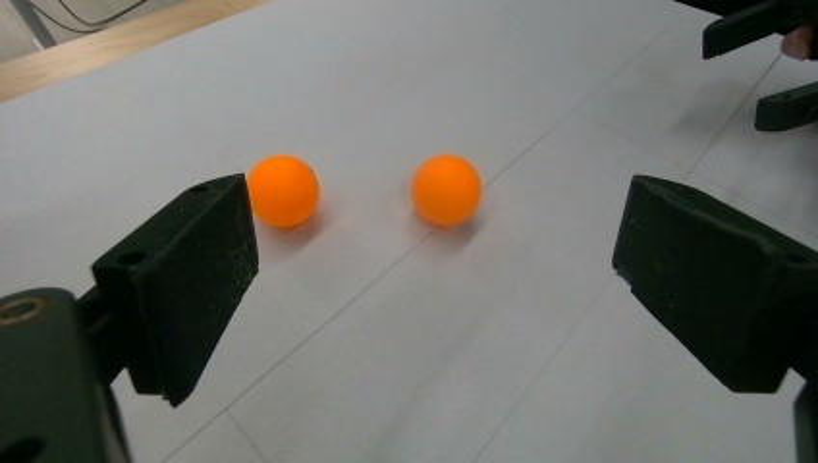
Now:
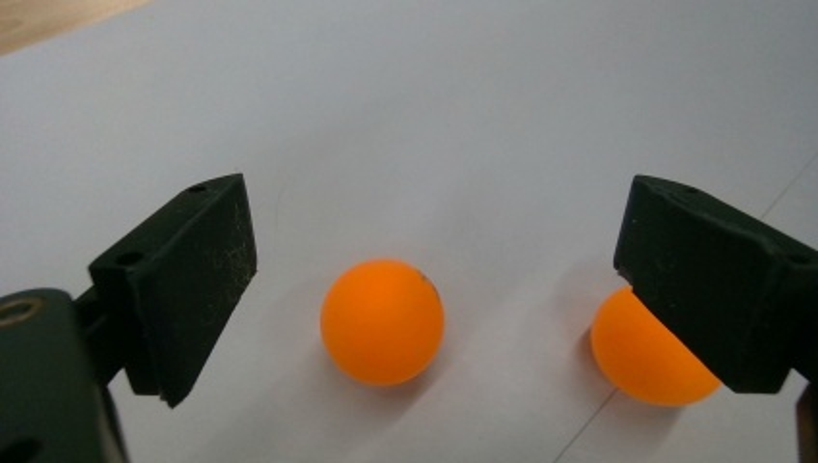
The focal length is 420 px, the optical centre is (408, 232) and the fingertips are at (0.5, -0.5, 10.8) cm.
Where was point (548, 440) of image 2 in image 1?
[389, 256]
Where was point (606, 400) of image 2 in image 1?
[427, 235]
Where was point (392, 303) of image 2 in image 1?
[284, 172]
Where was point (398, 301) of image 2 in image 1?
[287, 172]
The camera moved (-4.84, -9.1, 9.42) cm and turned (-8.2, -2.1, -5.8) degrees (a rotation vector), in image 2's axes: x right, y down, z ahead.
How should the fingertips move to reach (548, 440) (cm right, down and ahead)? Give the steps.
Match in image 1: (389, 256)
Lens distortion: small
Without the rotation = (389, 256) rotated by (8.2, 2.1, 5.8) degrees = (405, 195)
Parallax in y = 195 - 440 = -245 px
Pixels from centre = 195 - 232 = -37 px
Depth = (focal length × move down - pixels from centre × move ahead) / parallax = (420 × (-9.1) - (-37) × 9.42) / (-245) = (-3822 - (-348.54)) / (-245) = -3473.46 / (-245) = 14.2 cm
Right of the camera = (x - centre x) × depth / focal length = (548 - 408) × 14.2 / 420 = 4.7 cm
Down from the camera = (y - centre y) × depth / focal length = (440 - 232) × 14.2 / 420 = 7.0 cm
From the fingertips = (right, down, depth) - fingertips = (4.7, 7.0, 14.2) - (0.5, -0.5, 10.8) = (4.2, 7.5, 3.4) cm
Between the fingers? no
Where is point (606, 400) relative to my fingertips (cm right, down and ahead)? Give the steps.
Match in image 1: (427, 235)
Lens distortion: small
Without the rotation = (427, 235) rotated by (8.2, 2.1, 5.8) degrees = (445, 177)
Parallax in y = 177 - 400 = -223 px
Pixels from centre = 177 - 232 = -55 px
Depth = (focal length × move down - pixels from centre × move ahead) / parallax = (420 × (-9.1) - (-55) × 9.42) / (-223) = (-3822 - (-518.1)) / (-223) = -3303.9 / (-223) = 14.8 cm
Right of the camera = (x - centre x) × depth / focal length = (606 - 408) × 14.8 / 420 = 7.0 cm
Down from the camera = (y - centre y) × depth / focal length = (400 - 232) × 14.8 / 420 = 5.9 cm
From the fingertips = (right, down, depth) - fingertips = (7.0, 5.9, 14.8) - (0.5, -0.5, 10.8) = (6.5, 6.4, 4.0) cm
Between the fingers? no
